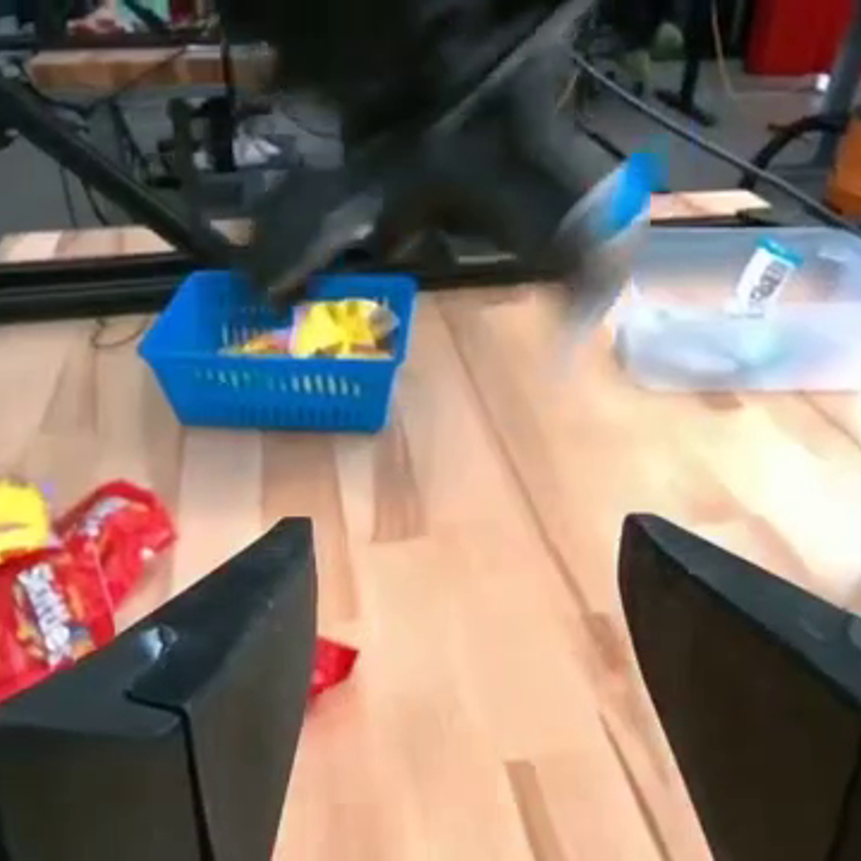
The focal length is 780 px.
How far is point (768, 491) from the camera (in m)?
0.432
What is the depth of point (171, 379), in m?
0.451
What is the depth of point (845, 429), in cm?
48.0
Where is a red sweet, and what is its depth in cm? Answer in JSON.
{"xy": [115, 529], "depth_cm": 38.0}
